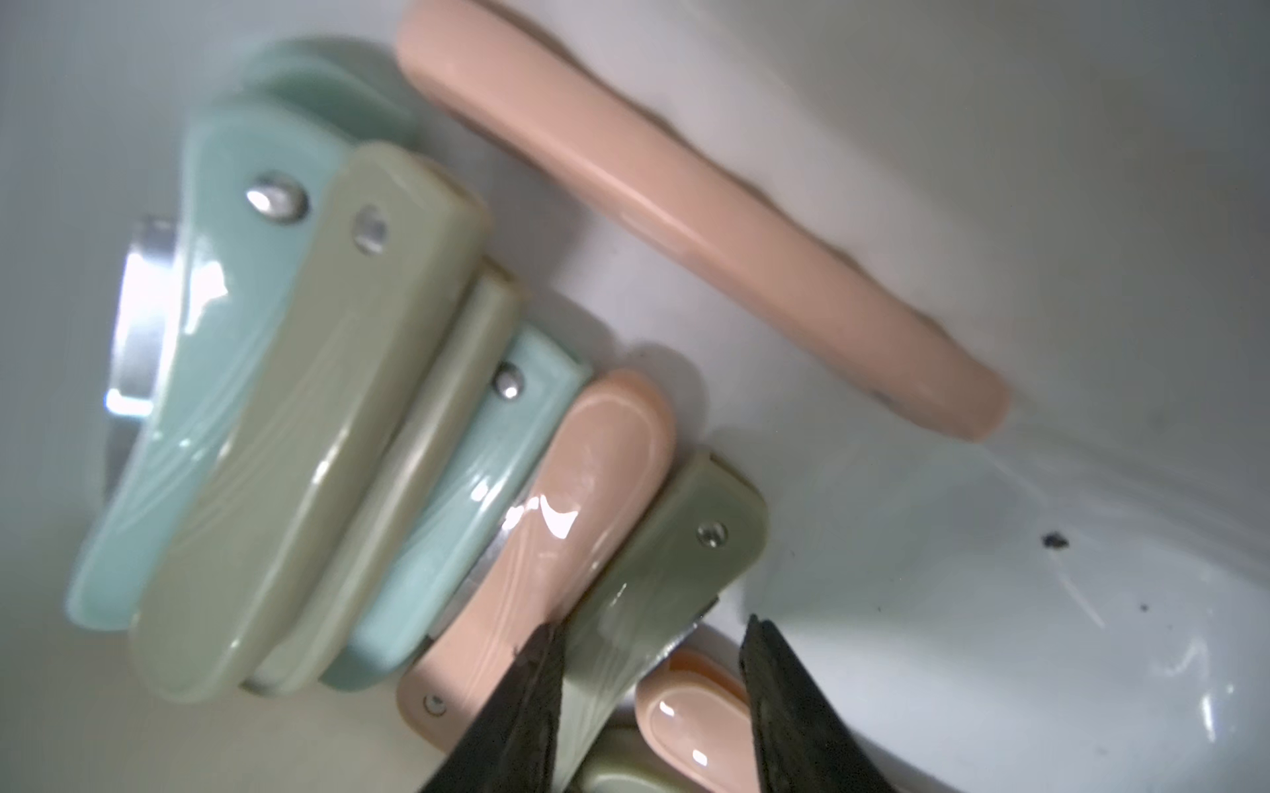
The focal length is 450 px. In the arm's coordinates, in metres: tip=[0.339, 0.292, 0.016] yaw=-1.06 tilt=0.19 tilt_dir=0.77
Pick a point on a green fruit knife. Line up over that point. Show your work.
Green fruit knife: at (660, 549)
Going straight down, the gripper lands at: (648, 634)
Error right in the picture ~ 0.003 m
Error up in the picture ~ 0.020 m
Picture right, in the arm's axes = (cos(yaw), sin(yaw)) = (cos(-1.06), sin(-1.06)) = (0.489, -0.872)
Picture up, in the arm's axes = (-sin(yaw), cos(yaw)) = (0.872, 0.489)
Move = error right * picture right + error up * picture up = 0.003 * (0.489, -0.872) + 0.020 * (0.872, 0.489) = (0.019, 0.007) m
Target = tip + move = (0.339, 0.292) + (0.019, 0.007) = (0.358, 0.299) m
Distance to move = sqrt(0.019**2 + 0.007**2) = 0.02025 m
Lined up already (within 0.02 m)? 0.02025 >= 0.02, so no
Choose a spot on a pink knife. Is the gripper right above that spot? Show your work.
Pink knife: at (591, 466)
Going straight down, the gripper lands at: (648, 634)
Error right in the picture ~ -0.011 m
Error up in the picture ~ 0.038 m
Picture right, in the arm's axes = (cos(yaw), sin(yaw)) = (cos(-1.06), sin(-1.06)) = (0.489, -0.872)
Picture up, in the arm's axes = (-sin(yaw), cos(yaw)) = (0.872, 0.489)
Move = error right * picture right + error up * picture up = -0.011 * (0.489, -0.872) + 0.038 * (0.872, 0.489) = (0.028, 0.028) m
Target = tip + move = (0.339, 0.292) + (0.028, 0.028) = (0.367, 0.320) m
Distance to move = sqrt(0.028**2 + 0.028**2) = 0.040 m
Lined up (within 0.02 m)? 0.040 >= 0.02, so no
